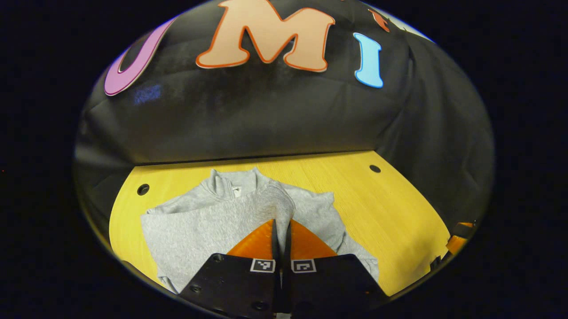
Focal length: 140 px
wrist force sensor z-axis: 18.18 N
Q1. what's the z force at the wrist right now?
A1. The wrist z-axis force reads 18.18 N.

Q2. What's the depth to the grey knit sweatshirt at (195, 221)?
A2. 22.3 cm

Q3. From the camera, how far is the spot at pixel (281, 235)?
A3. 10.5 cm

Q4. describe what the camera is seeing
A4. A gripper with orange fingertips is over a grey sweatshirt lying on a yellow wooden table, with black fabric and large colored letters behind it.

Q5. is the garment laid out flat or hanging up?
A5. laid out flat

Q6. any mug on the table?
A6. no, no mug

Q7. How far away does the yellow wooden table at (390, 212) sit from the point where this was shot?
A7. 29.7 cm

